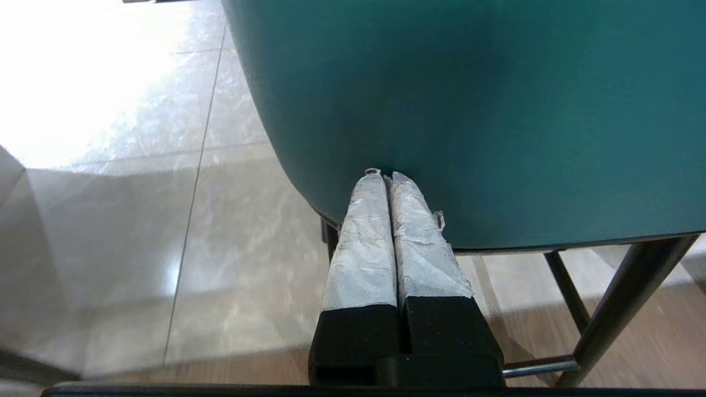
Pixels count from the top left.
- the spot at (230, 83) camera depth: 126.1 cm
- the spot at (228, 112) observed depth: 115.7 cm
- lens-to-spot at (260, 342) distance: 70.0 cm
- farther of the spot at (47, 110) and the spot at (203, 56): the spot at (203, 56)
